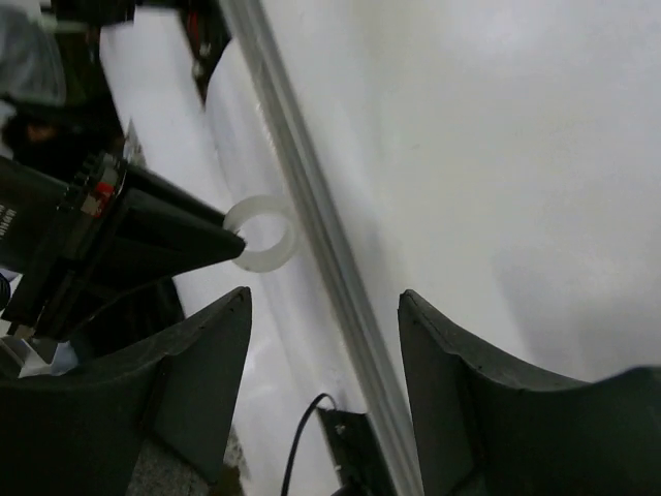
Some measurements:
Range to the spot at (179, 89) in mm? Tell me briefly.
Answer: Estimated at 590 mm.
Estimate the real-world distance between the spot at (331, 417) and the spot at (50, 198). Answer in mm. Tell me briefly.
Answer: 350 mm
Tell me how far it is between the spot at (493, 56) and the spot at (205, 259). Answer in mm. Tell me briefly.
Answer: Estimated: 203 mm.
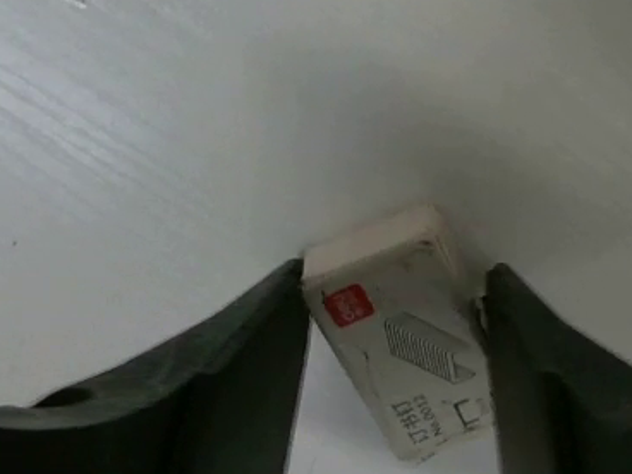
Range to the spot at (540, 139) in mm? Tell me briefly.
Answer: Estimated at 130 mm.
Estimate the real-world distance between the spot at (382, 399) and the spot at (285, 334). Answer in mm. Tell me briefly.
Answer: 32 mm
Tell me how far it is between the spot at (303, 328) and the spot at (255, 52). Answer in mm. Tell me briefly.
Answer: Estimated: 56 mm.
